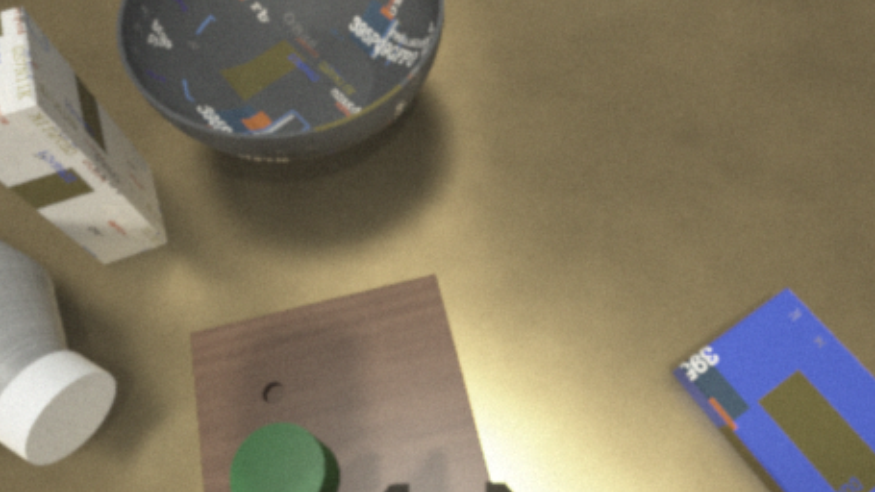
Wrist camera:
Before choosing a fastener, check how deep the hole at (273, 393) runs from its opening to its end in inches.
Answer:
0.2
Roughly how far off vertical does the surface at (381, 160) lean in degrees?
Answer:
90
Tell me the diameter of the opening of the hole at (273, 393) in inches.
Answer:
0.3
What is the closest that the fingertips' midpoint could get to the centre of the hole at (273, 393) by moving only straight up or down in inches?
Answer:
2.7
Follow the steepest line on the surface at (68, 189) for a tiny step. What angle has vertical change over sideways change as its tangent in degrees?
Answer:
90
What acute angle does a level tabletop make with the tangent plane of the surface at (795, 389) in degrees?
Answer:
0
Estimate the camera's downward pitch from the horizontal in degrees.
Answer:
65
